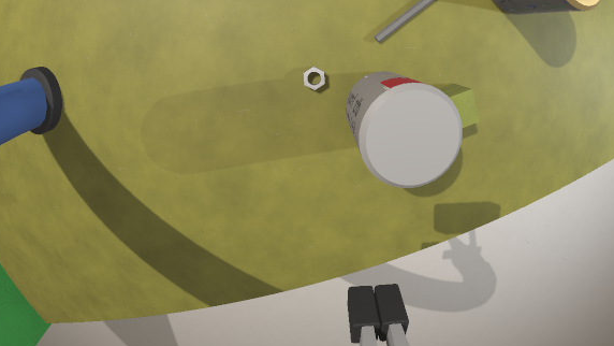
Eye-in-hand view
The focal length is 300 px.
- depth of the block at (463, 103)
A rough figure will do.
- Roughly 243 mm
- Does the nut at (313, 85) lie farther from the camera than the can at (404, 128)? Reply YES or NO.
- YES
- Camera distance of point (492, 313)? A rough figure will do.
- Roughly 1249 mm
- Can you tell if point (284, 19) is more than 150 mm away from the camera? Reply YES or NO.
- YES
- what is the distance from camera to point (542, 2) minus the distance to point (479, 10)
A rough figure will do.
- Roughly -72 mm
